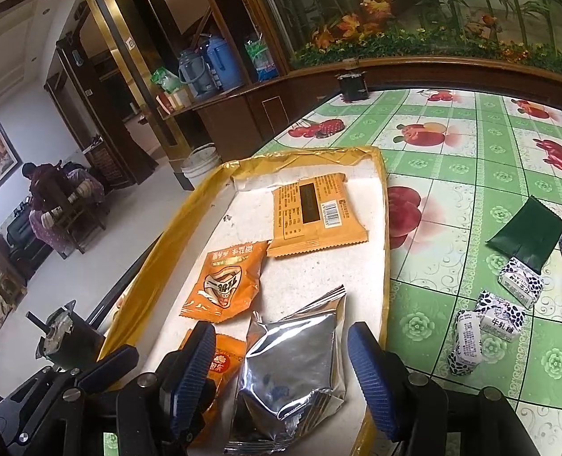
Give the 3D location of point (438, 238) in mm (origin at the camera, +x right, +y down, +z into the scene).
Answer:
(125, 6, 193)

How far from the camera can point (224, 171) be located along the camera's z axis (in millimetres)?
317

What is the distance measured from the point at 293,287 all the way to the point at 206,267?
84 millimetres

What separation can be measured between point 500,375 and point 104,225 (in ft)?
11.23

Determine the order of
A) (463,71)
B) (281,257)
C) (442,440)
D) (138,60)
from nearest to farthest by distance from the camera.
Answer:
(442,440), (281,257), (463,71), (138,60)

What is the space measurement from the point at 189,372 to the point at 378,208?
212 mm

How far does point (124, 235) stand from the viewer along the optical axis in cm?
230.7

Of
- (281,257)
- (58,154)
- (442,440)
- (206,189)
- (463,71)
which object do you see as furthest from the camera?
(58,154)

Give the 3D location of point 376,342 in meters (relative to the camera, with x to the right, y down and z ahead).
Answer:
(0.038, 0.044, 0.096)

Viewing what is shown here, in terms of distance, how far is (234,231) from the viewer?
0.28 m

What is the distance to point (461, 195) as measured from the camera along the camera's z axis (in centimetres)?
21.9

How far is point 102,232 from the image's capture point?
264.0 centimetres

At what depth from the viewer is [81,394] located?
0.06 m

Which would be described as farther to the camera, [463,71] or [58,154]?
[58,154]

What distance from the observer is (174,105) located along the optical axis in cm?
171.3

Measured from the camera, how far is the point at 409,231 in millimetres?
210

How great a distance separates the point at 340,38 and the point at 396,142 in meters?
1.07

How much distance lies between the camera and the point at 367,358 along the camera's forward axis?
3.47 inches

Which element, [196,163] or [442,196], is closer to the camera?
[442,196]

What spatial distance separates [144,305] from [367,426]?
19.3 centimetres

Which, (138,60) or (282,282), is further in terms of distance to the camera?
(138,60)

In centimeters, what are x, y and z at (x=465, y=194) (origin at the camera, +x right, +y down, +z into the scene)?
(17.5, -3.6, 21.8)

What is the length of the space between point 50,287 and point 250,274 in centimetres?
335.1
